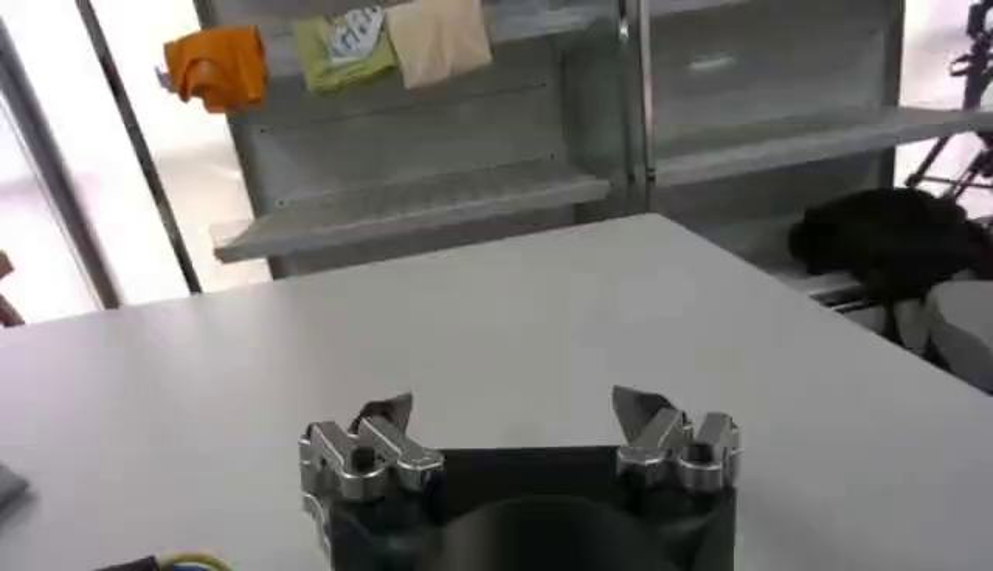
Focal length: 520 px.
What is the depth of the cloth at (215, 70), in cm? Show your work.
Physical span ~ 19.4 cm
Endpoints: (169, 77), (265, 63)
Apparent span = sqrt((265 - 169)**2 + (77 - 63)**2) = 97 px
Depth = focal length * physical span / apparent span = 520 * 19.4 / 97 = 104.0 cm
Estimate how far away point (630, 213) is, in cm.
111.1
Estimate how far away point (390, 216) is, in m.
1.178
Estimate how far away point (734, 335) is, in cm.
36.1
